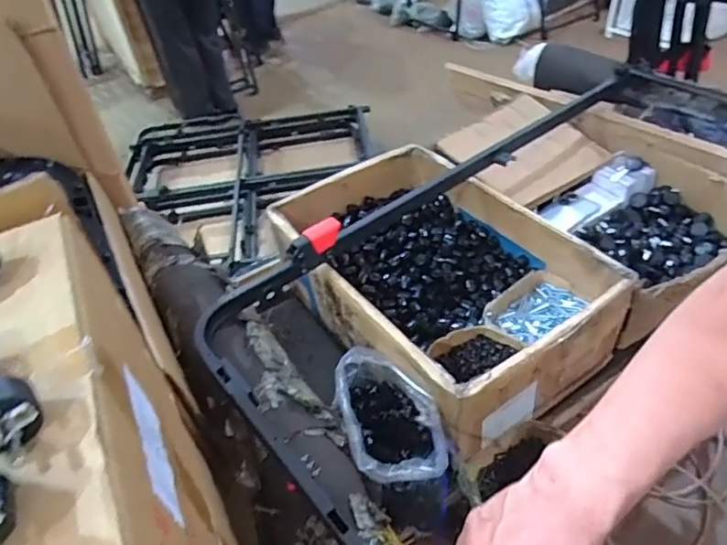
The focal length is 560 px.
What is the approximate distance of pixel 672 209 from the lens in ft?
3.429

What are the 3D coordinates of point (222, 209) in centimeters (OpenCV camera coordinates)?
(-55.4, -24.6, 220.2)

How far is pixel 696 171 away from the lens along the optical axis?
1.026 meters

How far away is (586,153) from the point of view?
3.654 feet

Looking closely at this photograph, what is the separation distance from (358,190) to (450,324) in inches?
14.51

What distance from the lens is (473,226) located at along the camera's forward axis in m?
1.044

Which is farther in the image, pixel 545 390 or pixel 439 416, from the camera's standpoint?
pixel 545 390

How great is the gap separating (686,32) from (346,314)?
1010 mm

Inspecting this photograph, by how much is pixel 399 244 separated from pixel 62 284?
0.705 meters

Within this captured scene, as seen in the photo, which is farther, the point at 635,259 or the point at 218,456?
the point at 635,259

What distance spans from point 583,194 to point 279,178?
1389mm

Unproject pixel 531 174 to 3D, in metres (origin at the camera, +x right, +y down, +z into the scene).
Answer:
(0.313, -0.184, 1.048)

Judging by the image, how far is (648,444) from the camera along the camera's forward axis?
37.7 cm

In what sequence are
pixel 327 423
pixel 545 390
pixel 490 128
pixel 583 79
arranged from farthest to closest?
pixel 583 79 → pixel 490 128 → pixel 545 390 → pixel 327 423

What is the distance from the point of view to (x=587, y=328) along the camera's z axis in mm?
782

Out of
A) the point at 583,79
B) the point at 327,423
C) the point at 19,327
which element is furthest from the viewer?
the point at 583,79

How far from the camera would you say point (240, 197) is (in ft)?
7.214

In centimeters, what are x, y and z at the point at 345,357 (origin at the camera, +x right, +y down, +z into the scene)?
(-2.5, 11.9, 78.0)

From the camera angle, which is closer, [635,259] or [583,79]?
[635,259]

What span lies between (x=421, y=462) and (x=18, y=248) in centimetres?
48.0

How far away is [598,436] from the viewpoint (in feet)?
1.285

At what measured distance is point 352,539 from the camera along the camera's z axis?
0.521 meters

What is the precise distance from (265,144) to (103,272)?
2.262m
